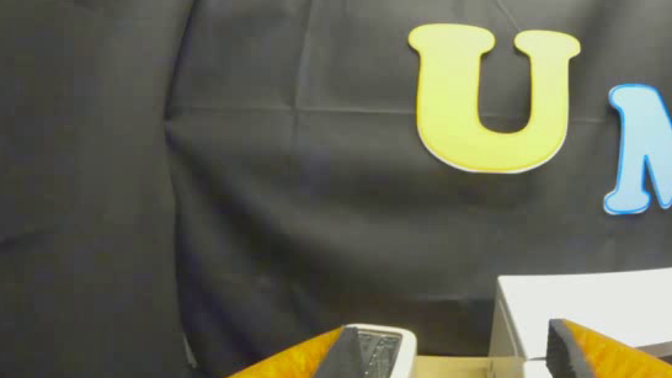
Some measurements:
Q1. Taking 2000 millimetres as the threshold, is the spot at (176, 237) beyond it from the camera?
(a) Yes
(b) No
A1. b

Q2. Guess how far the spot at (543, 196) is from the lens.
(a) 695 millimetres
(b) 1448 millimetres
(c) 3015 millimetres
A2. a

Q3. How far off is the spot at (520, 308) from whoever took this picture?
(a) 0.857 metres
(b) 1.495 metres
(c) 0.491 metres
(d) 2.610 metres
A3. c

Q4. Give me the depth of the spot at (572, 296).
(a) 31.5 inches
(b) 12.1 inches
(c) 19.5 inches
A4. c

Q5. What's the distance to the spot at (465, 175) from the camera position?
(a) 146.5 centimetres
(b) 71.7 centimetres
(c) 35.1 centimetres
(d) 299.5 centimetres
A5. b

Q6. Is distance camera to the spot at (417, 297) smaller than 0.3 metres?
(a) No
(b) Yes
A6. a

